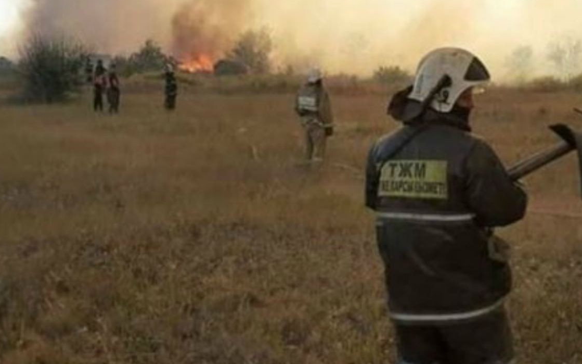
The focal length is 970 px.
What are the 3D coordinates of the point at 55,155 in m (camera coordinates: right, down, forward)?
(-3.94, -0.44, 16.33)

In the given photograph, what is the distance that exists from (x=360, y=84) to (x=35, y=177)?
3591 centimetres

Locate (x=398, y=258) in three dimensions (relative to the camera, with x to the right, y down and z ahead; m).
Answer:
(0.38, 0.27, 3.41)

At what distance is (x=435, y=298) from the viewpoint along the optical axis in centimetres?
336

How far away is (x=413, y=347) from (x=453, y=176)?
0.67 meters

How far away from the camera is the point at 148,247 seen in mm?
8103

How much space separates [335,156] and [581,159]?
12871 mm

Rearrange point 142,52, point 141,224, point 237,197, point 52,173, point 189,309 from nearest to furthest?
point 189,309, point 141,224, point 237,197, point 52,173, point 142,52

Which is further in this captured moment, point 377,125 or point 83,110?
point 83,110

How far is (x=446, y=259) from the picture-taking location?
3325 mm

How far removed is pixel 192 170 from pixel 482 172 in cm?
1098

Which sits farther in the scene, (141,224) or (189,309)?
(141,224)

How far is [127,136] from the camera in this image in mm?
20171

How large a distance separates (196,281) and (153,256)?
922 millimetres

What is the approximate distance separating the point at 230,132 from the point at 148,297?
1506cm

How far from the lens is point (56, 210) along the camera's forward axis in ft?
33.9

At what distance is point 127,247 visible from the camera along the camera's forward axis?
317 inches

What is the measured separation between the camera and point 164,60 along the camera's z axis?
62926 mm

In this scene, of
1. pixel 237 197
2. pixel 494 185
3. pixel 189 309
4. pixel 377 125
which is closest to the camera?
pixel 494 185

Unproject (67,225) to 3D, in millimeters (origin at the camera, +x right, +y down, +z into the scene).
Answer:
(-2133, 417, 9299)

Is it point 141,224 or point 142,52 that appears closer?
point 141,224

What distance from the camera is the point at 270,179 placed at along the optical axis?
12878 mm

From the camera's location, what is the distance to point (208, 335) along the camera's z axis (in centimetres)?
574
